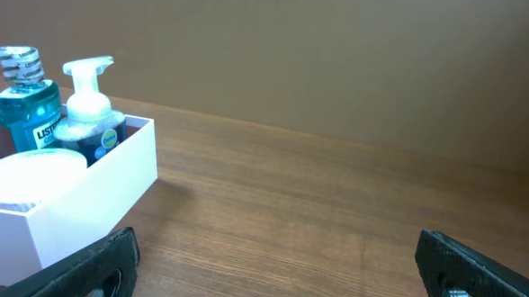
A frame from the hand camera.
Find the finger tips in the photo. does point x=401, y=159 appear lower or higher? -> higher
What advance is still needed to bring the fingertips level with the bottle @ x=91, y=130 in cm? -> 21.5 centimetres
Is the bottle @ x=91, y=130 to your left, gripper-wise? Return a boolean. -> true
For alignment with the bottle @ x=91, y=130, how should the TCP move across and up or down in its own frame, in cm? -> 21.2 centimetres left / 5.4 centimetres down
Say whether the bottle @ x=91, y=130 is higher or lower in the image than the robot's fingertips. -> higher
